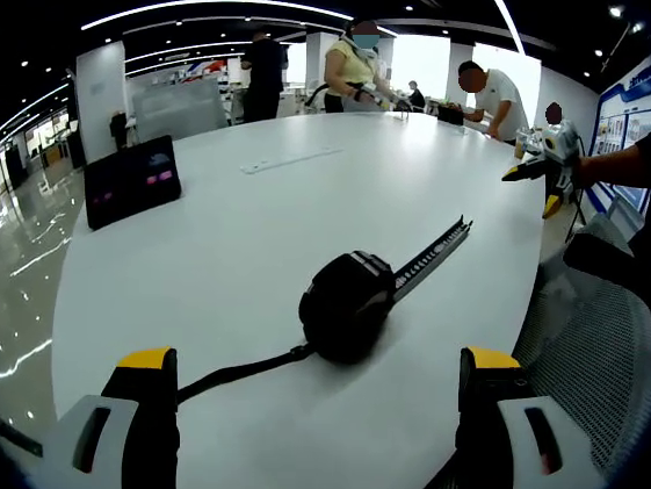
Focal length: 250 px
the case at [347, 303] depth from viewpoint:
17 centimeters
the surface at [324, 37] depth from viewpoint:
488 centimeters
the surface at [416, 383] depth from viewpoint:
19 centimeters
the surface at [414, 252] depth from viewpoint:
34 centimeters
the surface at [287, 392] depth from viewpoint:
19 centimeters
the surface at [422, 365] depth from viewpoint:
21 centimeters
